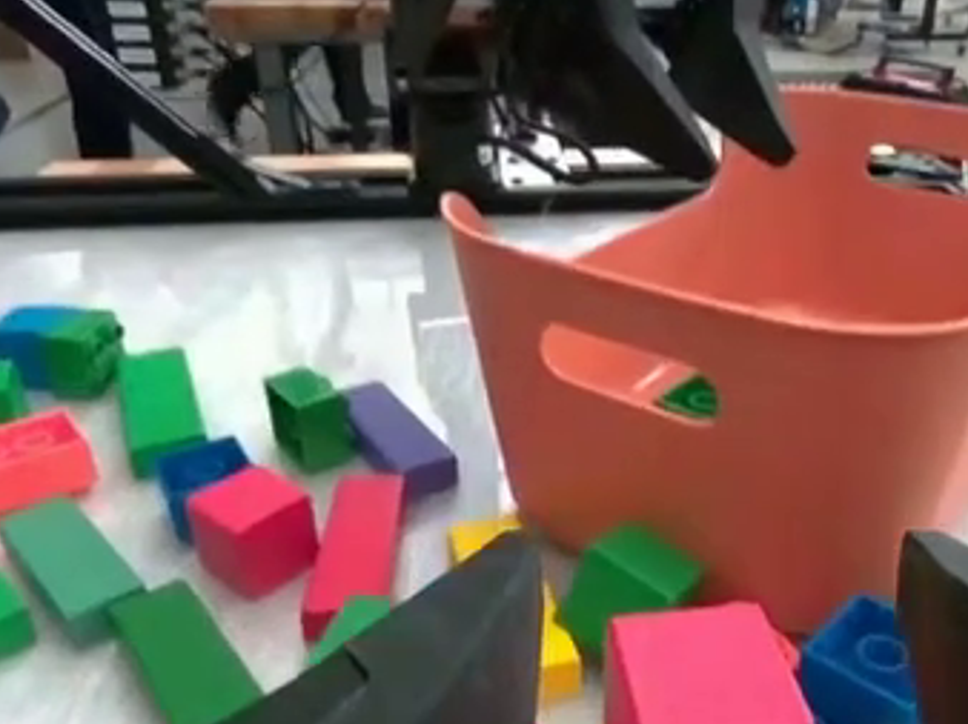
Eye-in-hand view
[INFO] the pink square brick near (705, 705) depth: 15.6cm
